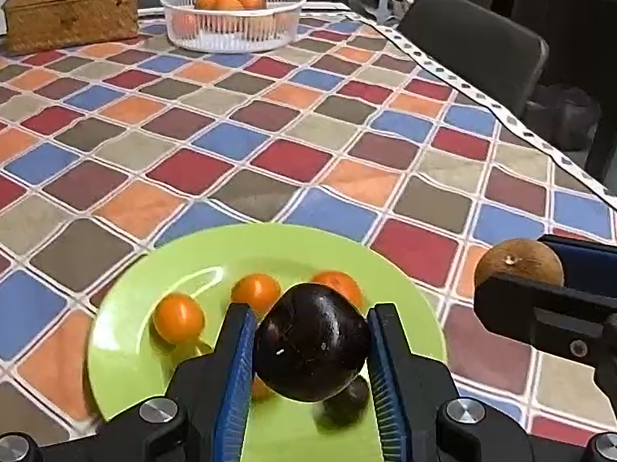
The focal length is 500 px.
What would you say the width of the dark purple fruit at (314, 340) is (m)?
It measures about 0.025 meters.
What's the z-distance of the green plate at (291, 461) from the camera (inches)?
I'd estimate 9.0 inches.
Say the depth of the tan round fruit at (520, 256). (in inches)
The camera is 5.6 inches from the tan round fruit at (520, 256).
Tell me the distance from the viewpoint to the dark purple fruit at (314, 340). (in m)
It's roughly 0.109 meters from the lens.
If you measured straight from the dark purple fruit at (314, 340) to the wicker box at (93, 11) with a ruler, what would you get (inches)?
About 33.8 inches apart.
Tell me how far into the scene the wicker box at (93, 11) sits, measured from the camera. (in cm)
Depth: 79.0 centimeters.
